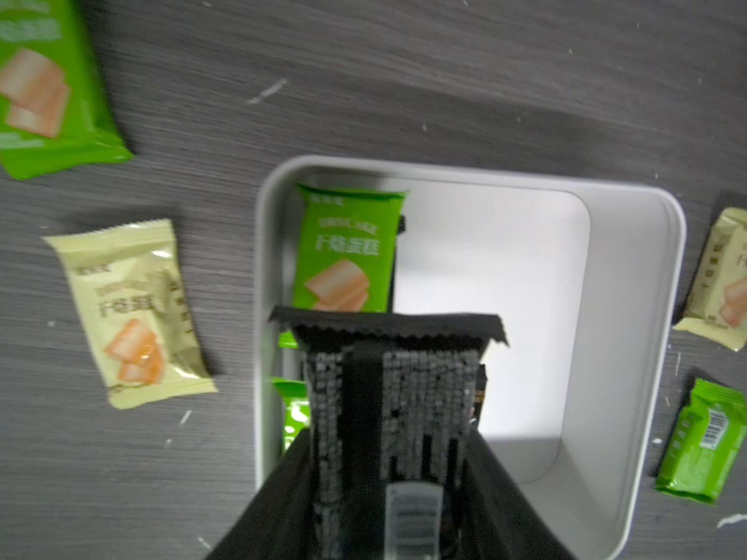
1. Suppose the image were accidentally flipped horizontally. Would the green packet at column 715, row 416 then show up to the left or right of the pale yellow packet at column 120, row 263?
left
2. If the camera had to dodge the pale yellow packet at column 120, row 263, which way should it dodge, right or left?
right
